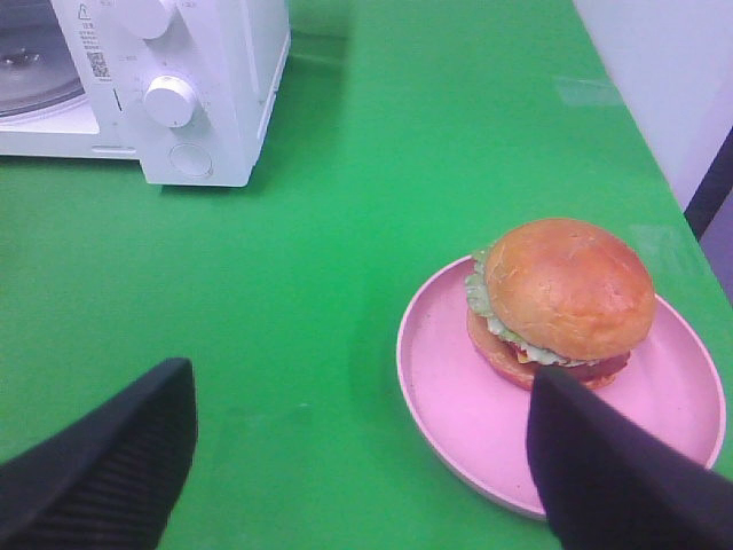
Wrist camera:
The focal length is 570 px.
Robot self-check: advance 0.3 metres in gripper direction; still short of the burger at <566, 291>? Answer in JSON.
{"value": false}
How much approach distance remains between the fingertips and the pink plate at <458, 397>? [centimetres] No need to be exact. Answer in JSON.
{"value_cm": 22}
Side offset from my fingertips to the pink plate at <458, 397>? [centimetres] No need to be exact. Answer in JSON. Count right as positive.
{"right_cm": 7}
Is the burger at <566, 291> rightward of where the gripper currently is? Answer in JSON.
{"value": true}
